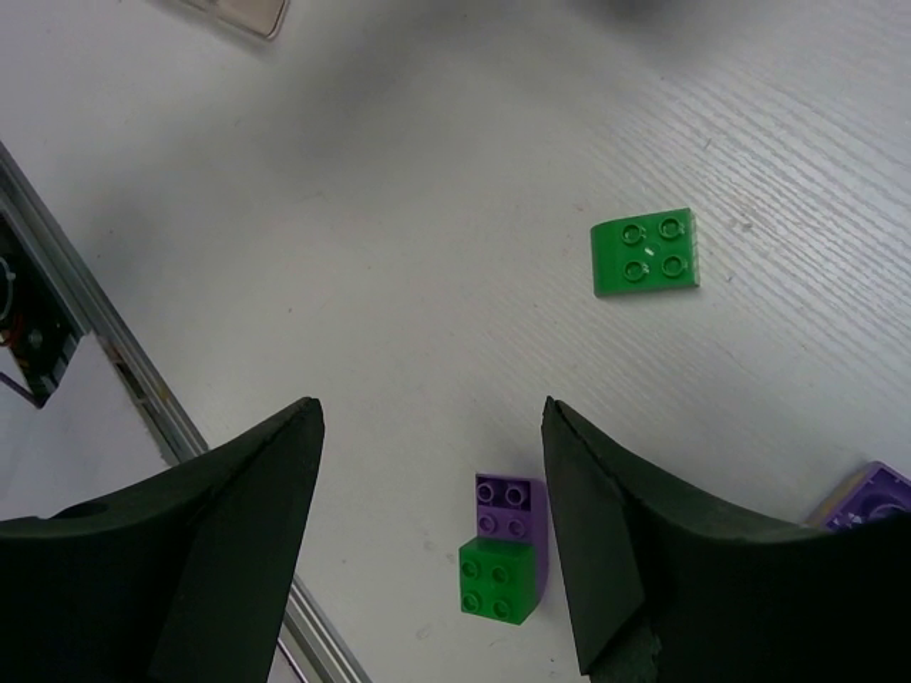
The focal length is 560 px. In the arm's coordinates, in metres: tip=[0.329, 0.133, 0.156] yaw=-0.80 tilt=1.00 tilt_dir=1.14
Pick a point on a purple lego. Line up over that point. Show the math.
Purple lego: pixel (871, 501)
Spot straight below the gripper: (586, 388)
Gap right in the picture ≈ 0.113 m
Gap up in the picture ≈ -0.037 m
Picture right, in the arm's axes = (cos(yaw), sin(yaw)) = (cos(-0.80), sin(-0.80)) = (0.697, -0.717)
Picture up, in the arm's axes = (-sin(yaw), cos(yaw)) = (0.717, 0.697)
Move = gap right × picture right + gap up × picture up = 0.113 × (0.697, -0.717) + (-0.037) × (0.717, 0.697) = (0.052, -0.107) m
Goal = tip + move = (0.329, 0.133) + (0.052, -0.107) = (0.381, 0.026) m
Length of the move = √(0.052² + (-0.107)²) = 0.119 m
Lined up before the move (within 0.02 m)? 0.119 ≥ 0.02, so no
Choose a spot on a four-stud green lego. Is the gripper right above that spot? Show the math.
Four-stud green lego: pixel (646, 253)
Spot straight below the gripper: (586, 388)
Gap right in the picture ≈ 0.034 m
Gap up in the picture ≈ 0.059 m
Picture right, in the arm's axes = (cos(yaw), sin(yaw)) = (cos(-0.80), sin(-0.80)) = (0.697, -0.717)
Picture up, in the arm's axes = (-sin(yaw), cos(yaw)) = (0.717, 0.697)
Move = gap right × picture right + gap up × picture up = 0.034 × (0.697, -0.717) + 0.059 × (0.717, 0.697) = (0.066, 0.017) m
Goal = tip + move = (0.329, 0.133) + (0.066, 0.017) = (0.395, 0.150) m
Length of the move = √(0.066² + 0.017²) = 0.068 m
Lined up (within 0.02 m)? 0.068 ≥ 0.02, so no
